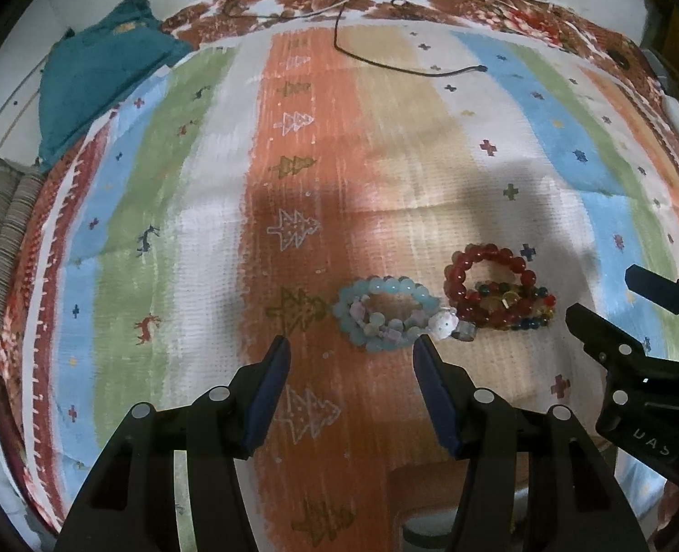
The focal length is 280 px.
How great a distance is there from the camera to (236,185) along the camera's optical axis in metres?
0.23

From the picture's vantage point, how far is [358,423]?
159mm

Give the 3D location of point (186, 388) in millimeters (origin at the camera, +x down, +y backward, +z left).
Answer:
(83, -173, 113)

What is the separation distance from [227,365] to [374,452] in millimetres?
114

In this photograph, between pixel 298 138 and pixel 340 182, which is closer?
pixel 340 182

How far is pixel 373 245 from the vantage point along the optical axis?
0.20m

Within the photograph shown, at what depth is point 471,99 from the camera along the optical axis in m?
0.25

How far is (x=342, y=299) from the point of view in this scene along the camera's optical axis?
18.9 centimetres

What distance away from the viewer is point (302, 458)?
14.9cm

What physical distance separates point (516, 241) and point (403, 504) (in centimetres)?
21.7

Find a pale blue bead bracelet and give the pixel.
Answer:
(384, 319)

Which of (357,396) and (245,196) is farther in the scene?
(245,196)

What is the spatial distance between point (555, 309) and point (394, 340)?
137 millimetres

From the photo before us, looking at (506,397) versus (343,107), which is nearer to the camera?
(506,397)

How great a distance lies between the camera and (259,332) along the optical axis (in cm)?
18.2

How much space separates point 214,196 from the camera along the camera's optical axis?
22.3 cm

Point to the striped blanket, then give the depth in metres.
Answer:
(301, 164), 0.231 metres

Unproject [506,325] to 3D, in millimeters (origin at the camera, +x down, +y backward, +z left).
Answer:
(36, -173, -119)

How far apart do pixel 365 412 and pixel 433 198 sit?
16.9 cm
